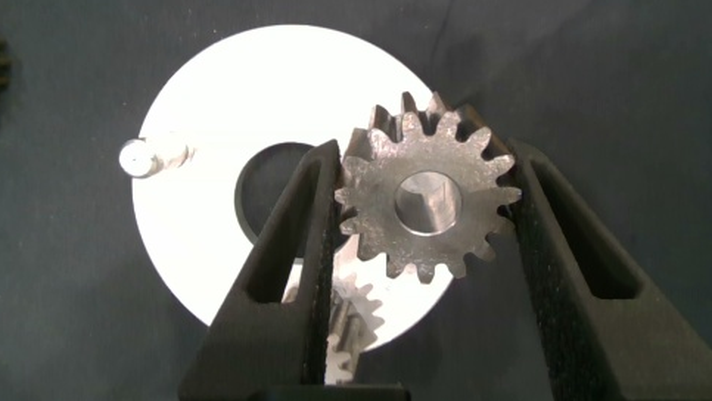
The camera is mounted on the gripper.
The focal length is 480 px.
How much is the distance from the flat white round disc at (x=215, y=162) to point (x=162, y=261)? roughly 5 centimeters
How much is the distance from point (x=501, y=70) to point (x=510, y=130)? roughly 2 centimeters
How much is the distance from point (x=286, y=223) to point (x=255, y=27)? roughly 12 centimeters
